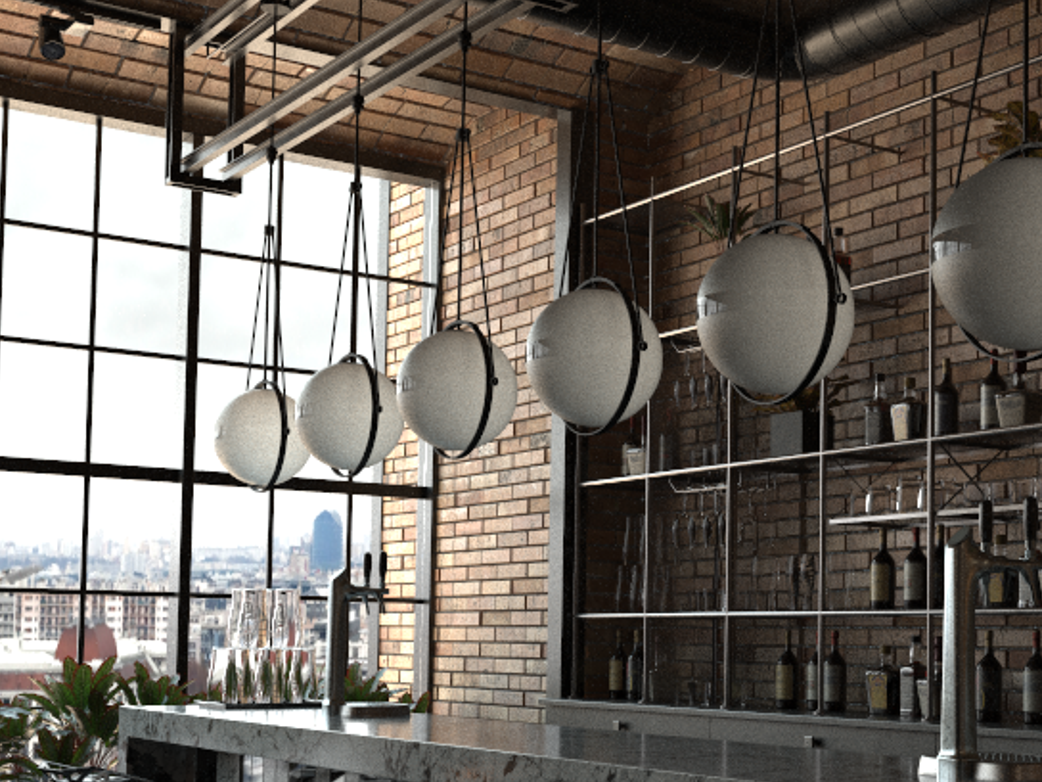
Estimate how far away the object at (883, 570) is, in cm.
603.3
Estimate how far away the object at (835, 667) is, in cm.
622.3
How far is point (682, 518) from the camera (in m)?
6.819
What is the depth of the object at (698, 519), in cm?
677.8
